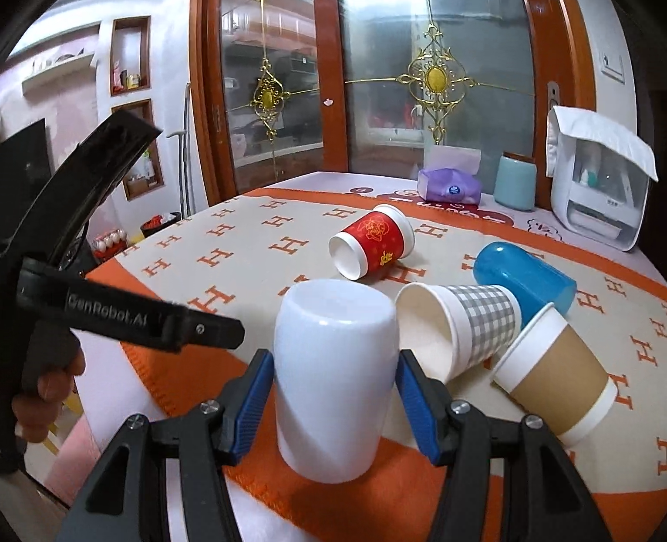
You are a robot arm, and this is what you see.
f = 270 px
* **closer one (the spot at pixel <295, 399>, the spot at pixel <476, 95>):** spot at pixel <295, 399>
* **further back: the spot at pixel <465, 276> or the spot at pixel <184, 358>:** spot at pixel <465, 276>
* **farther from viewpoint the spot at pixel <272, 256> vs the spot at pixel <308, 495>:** spot at pixel <272, 256>
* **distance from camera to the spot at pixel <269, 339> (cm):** 21.9
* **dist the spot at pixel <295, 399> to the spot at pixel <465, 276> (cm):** 25.7
